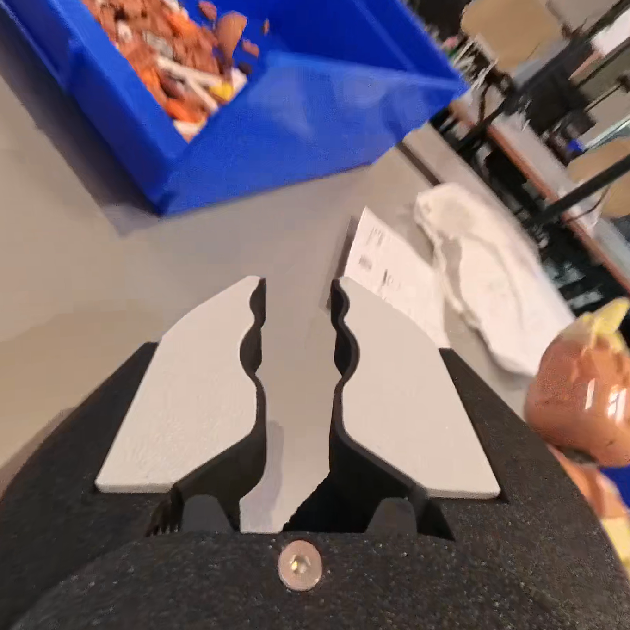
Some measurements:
<question>How far away from the viewer does the blue bin at (288, 131) sit in centimetres?</question>
<answer>About 17.5 centimeters from the camera.</answer>
<question>Tell me how far it is between the white crumpled cloth at (481, 280) and the blue bin at (288, 131). I need it in centimetres.</question>
<answer>About 24.7 centimeters, straight-line.</answer>
<question>Depth reading at the white crumpled cloth at (481, 280) in centimetres?</question>
<answer>Roughly 35.0 centimeters from the viewpoint.</answer>
<question>How far off is the surface at (406, 207) from whoever took this picture in centimetres?</question>
<answer>The depth is 38.3 centimeters.</answer>
